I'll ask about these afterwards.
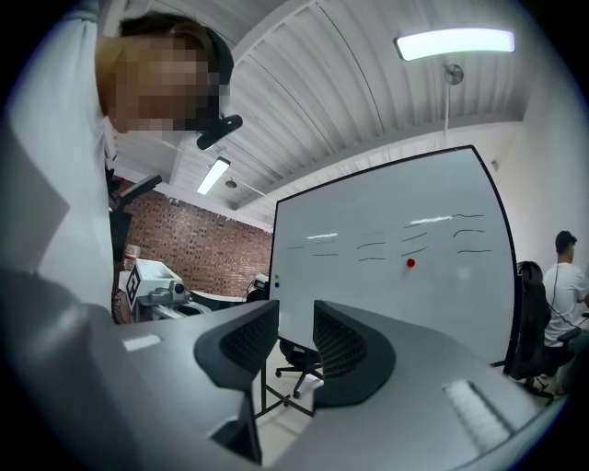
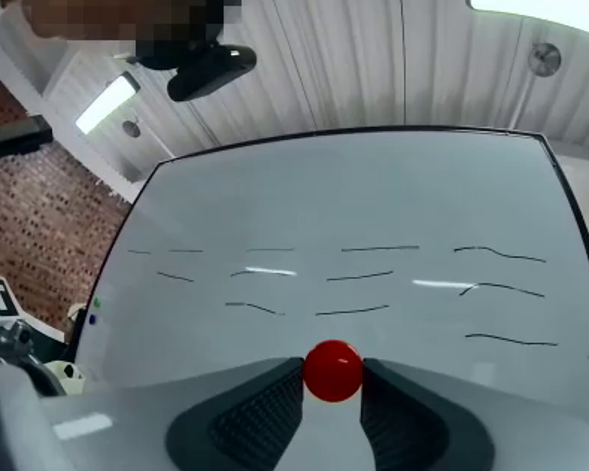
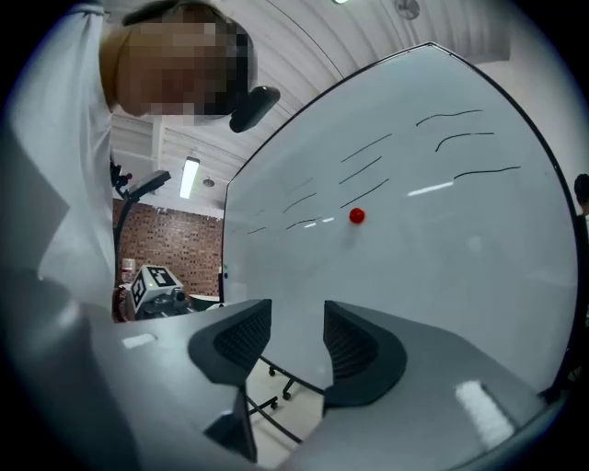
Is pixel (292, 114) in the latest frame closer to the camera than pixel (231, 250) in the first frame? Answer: yep
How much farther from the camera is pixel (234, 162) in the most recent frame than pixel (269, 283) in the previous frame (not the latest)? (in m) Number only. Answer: 1.79
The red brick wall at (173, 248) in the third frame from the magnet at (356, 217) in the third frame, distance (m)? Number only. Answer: 4.05
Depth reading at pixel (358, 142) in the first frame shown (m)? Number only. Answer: 1.66
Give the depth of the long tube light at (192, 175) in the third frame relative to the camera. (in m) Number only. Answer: 1.90
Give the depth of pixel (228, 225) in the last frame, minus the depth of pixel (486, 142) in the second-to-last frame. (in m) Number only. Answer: 0.41
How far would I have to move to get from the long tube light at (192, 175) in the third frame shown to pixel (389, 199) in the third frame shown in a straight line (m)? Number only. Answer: 2.69
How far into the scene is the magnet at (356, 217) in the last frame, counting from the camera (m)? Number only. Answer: 0.27
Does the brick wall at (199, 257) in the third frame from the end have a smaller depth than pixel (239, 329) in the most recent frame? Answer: nope
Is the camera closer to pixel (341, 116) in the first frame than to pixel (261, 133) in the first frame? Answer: yep
